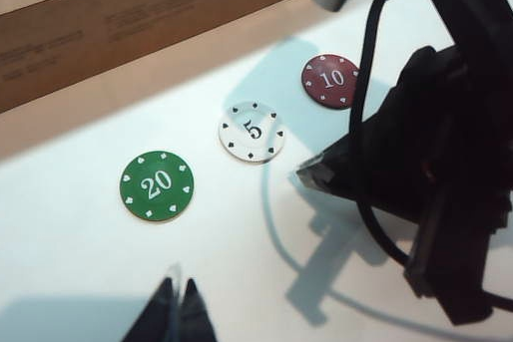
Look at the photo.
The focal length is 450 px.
I need to move sideways to line up with the white chip at pixel x=251, y=127, and the move is 2.5 centimetres to the right.
The end effector points straight at the brown cardboard box at pixel x=23, y=4 after shifting 8.1 centimetres to the left and 2.4 centimetres up.
The distance separating the green chip at pixel x=158, y=181 from the fingertips is 14.5 centimetres.
The range from the camera to the brown cardboard box at pixel x=23, y=4 is 20.5 centimetres.
Along the camera's viewing axis, the white chip at pixel x=251, y=127 is 26.1 centimetres out.
